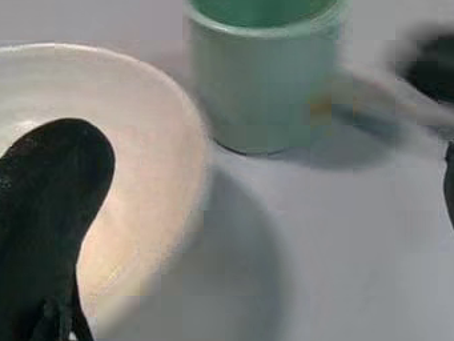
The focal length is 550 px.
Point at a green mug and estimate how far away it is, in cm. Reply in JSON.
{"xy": [265, 16], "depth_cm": 30.5}
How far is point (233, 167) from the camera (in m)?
0.273
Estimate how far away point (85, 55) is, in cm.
24.3
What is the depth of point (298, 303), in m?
0.217
